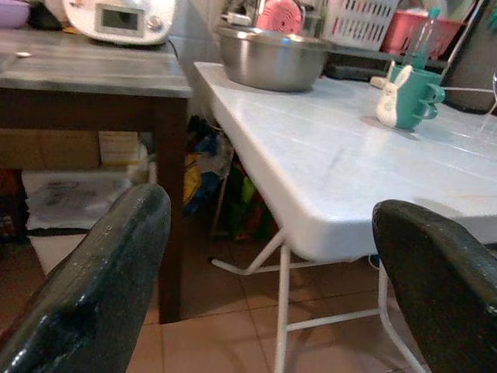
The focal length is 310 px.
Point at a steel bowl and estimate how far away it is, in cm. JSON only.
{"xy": [261, 58], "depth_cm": 61.8}
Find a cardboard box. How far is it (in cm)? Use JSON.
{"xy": [26, 149], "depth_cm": 100.9}
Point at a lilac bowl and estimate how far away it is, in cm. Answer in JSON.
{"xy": [14, 12], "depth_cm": 84.1}
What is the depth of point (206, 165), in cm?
98.9
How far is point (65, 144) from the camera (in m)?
1.04
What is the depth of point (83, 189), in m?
1.04
